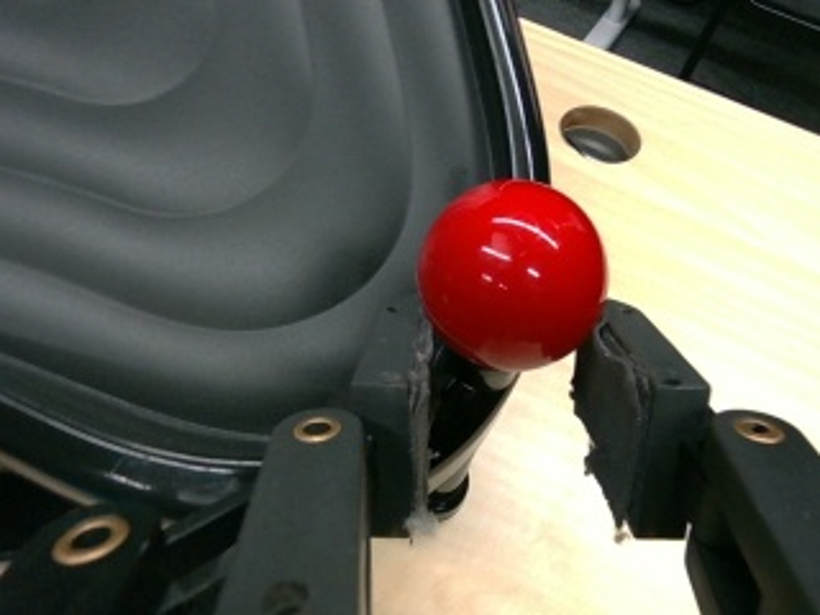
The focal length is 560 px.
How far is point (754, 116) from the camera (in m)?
0.361
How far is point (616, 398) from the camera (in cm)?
8.4
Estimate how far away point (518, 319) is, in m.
0.084
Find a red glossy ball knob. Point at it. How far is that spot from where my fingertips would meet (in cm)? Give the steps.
Where the fingertips would meet: pixel (502, 339), depth ~ 11.2 cm
Red glossy ball knob: pixel (513, 257), depth ~ 8.4 cm
Ahead = object depth - fingertip depth = 8.4 - 11.2 = -2.8 cm
Right of the fingertips ~ 0.0 cm
Down from the fingertips ~ -1.4 cm
Distance = sqrt(ahead**2 + right**2 + down**2) = sqrt((-2.8)**2 + 0.0**2 + (-1.4)**2) = 3.1 cm
